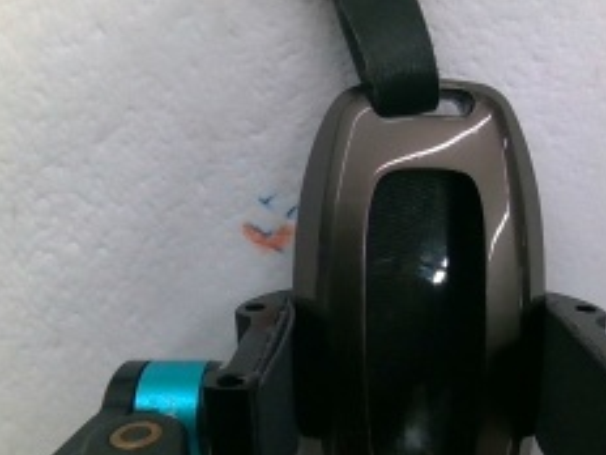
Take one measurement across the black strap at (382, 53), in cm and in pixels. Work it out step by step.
True span: about 1.1 cm
Endpoints: (356, 62), (430, 37)
Span in the image = sqrt((430 - 356)^2 + (62 - 37)^2) = 78 px
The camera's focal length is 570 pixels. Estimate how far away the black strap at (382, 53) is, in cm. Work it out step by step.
Distance = focal length * true span / span in the image = 570 * 1.1 / 78 = 8.0 cm
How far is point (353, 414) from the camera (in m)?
0.082
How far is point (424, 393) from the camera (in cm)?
8.3
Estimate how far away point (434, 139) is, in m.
0.077
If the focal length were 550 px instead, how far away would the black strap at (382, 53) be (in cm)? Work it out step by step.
Distance = focal length * true span / span in the image = 550 * 1.1 / 78 = 7.8 cm
